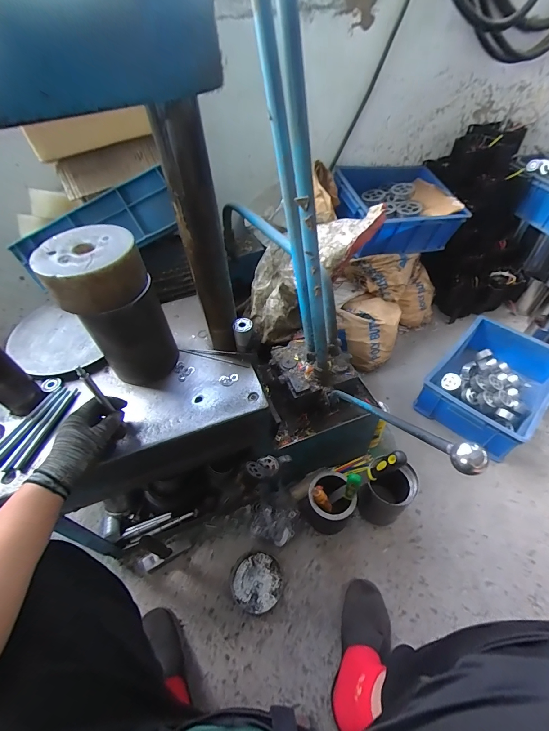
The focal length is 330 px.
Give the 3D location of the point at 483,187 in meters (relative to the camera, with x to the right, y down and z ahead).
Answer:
(0.715, -0.609, 1.119)

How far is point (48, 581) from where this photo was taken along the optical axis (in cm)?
41.8

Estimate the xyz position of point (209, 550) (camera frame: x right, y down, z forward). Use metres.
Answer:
(-0.168, 0.475, 0.841)

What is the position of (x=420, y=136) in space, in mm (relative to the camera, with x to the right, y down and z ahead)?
(511, -803, 1150)

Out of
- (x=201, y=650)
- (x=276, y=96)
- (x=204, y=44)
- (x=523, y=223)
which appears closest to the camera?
(x=204, y=44)

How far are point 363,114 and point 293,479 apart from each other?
3.669 ft

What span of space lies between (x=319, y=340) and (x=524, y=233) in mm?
1142

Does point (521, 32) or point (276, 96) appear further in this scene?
point (521, 32)

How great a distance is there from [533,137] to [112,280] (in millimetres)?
1698

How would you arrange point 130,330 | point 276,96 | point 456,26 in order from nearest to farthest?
point 276,96
point 130,330
point 456,26

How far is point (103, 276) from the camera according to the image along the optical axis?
46.8 centimetres

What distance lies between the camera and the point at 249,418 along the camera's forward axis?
602 mm

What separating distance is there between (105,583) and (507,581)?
88.1cm

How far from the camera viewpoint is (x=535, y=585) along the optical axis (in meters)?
0.769

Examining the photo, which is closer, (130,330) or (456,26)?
(130,330)

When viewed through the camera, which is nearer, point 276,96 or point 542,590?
point 276,96

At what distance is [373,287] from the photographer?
3.650ft

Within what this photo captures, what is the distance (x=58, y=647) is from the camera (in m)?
0.395

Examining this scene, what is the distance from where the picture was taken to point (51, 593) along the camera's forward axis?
16.33 inches

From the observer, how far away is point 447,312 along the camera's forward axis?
4.307ft

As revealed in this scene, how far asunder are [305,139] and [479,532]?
0.987m

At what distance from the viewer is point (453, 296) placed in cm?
127.6

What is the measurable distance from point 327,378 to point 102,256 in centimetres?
48.7
